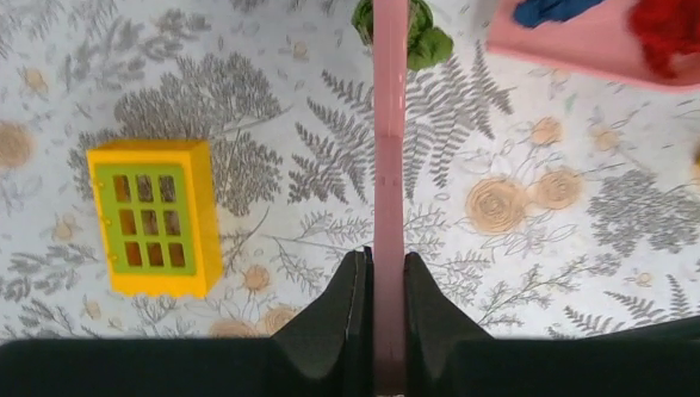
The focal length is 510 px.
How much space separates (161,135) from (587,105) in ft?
0.90

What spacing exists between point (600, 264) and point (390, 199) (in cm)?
27.5

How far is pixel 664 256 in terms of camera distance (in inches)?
12.93

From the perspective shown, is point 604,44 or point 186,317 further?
point 186,317

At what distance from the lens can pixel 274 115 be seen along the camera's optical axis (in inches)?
13.12

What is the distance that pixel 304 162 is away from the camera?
341mm

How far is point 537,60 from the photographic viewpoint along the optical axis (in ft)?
0.89

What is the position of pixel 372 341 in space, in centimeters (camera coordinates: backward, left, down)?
(-10.9, -0.5, 3.0)

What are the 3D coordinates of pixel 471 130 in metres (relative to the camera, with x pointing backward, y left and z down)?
(-0.320, -0.078, -0.043)

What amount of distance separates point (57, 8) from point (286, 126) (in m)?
0.16

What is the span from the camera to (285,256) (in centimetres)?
36.4

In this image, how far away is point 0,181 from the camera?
373 mm

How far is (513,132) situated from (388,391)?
244 mm

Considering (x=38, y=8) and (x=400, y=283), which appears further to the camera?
(x=38, y=8)

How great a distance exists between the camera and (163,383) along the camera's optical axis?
3.4 centimetres

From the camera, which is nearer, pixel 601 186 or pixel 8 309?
pixel 601 186

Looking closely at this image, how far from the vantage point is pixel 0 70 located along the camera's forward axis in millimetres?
348
